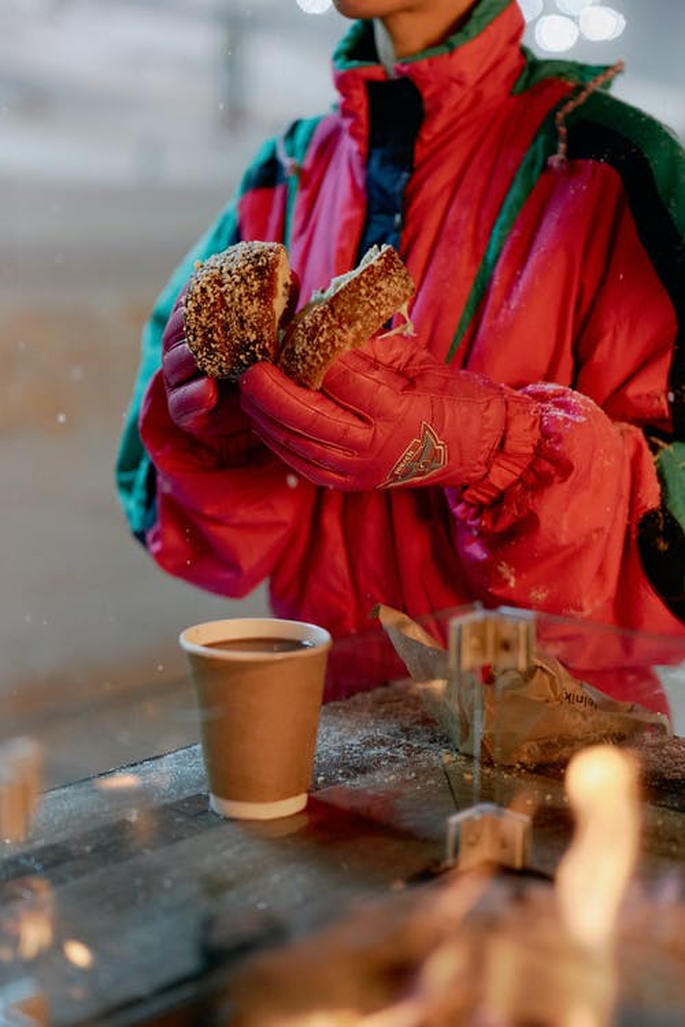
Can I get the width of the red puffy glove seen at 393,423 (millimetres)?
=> 113 mm.
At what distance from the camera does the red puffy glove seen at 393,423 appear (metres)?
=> 1.455 m.
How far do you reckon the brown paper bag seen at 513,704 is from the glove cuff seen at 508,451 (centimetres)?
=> 25.4 cm.
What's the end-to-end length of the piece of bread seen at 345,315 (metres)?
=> 0.117 m.
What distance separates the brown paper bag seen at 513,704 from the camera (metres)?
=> 1.343 m.
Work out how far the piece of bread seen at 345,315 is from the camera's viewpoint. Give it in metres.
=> 1.395 m.
